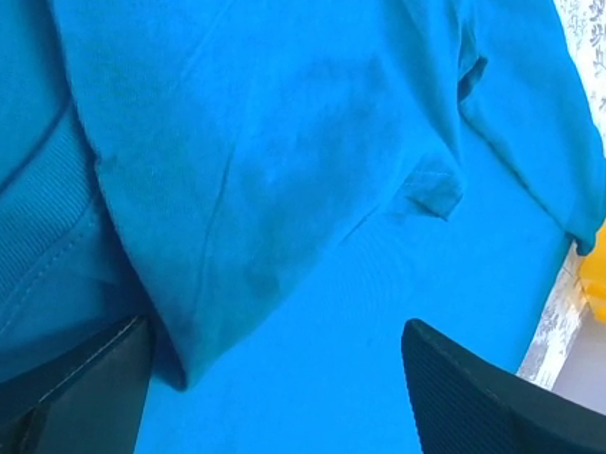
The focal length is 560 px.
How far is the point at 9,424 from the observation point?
0.240ft

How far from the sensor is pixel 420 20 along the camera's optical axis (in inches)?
7.72

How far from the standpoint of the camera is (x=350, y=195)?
0.177 meters

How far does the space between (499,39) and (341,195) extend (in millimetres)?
136

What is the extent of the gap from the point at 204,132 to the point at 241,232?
30 millimetres

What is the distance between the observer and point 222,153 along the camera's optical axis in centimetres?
15.2

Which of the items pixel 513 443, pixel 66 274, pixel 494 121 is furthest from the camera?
pixel 494 121

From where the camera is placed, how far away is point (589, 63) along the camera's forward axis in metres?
0.399

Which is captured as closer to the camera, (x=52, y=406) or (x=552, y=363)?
(x=52, y=406)

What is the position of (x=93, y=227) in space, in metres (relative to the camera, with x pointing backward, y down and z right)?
(-0.132, 0.000, -0.050)

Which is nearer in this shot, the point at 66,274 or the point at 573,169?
the point at 66,274

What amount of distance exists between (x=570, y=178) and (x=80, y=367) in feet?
1.367

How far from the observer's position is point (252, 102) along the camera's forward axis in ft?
0.515

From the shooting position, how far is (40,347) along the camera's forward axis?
0.428 feet

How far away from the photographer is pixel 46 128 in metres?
0.117

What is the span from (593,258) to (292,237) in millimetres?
545

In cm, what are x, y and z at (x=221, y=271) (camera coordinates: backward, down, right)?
(-15.4, 1.2, -2.3)

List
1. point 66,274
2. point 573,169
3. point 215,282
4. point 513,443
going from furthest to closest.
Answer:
point 573,169 > point 215,282 > point 66,274 > point 513,443

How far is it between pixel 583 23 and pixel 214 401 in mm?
326

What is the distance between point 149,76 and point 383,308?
17.7 cm

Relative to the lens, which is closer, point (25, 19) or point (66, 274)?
point (25, 19)

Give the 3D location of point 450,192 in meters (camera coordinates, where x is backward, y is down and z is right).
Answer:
(-0.240, -0.014, 0.062)

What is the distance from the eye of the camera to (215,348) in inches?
6.21
